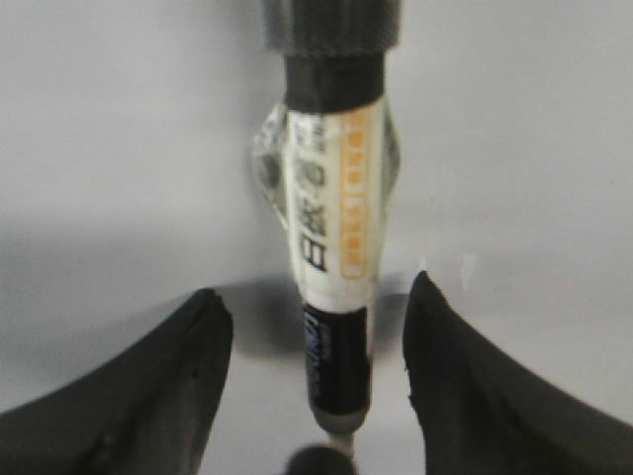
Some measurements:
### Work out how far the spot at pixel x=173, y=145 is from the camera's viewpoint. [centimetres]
10.0 cm

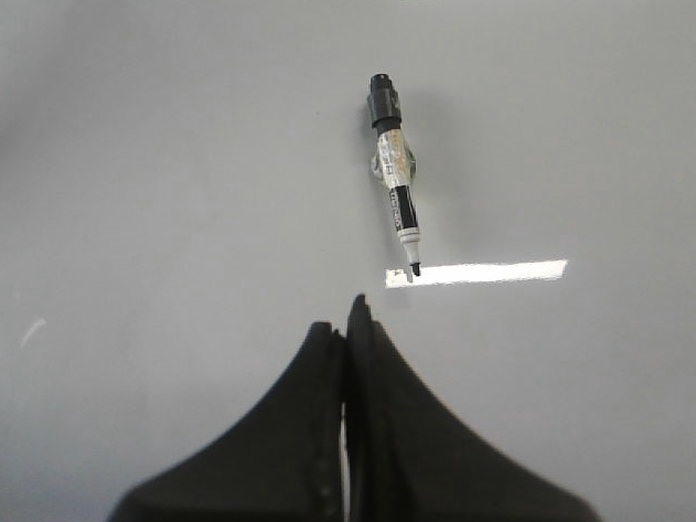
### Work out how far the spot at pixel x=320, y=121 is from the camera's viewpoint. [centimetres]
37.6 cm

